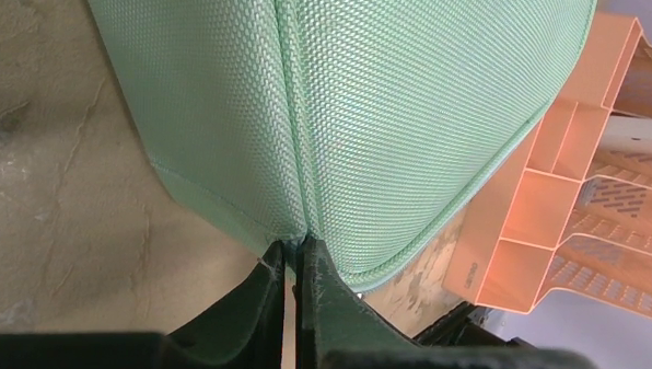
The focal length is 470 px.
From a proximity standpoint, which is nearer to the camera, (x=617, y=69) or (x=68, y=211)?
(x=68, y=211)

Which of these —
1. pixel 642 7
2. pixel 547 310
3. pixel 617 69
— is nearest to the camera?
pixel 617 69

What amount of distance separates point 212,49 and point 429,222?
123mm

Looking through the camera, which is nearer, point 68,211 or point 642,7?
point 68,211

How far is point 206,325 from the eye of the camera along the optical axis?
0.084 meters

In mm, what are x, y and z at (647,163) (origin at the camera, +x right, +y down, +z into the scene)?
(453, -30, 658)

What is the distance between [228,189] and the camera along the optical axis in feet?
0.496

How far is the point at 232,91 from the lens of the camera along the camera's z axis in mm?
115

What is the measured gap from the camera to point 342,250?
0.157 m

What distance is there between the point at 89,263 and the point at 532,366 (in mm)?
190

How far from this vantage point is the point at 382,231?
0.559ft

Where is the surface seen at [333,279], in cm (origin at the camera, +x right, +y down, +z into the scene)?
(0.2, 2.3, 11.3)

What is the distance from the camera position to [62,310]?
187 mm

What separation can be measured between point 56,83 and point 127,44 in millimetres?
34

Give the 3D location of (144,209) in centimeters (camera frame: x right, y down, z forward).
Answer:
(-7.7, 1.1, 19.9)

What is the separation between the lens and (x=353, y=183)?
145 mm

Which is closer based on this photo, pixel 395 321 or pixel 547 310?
pixel 395 321

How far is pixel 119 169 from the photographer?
0.183 meters

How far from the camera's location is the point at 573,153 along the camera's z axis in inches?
19.39

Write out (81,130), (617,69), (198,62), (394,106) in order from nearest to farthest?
(198,62), (394,106), (81,130), (617,69)

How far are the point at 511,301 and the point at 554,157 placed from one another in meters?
0.174

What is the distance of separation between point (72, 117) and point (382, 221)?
114mm

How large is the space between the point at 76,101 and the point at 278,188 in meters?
0.086
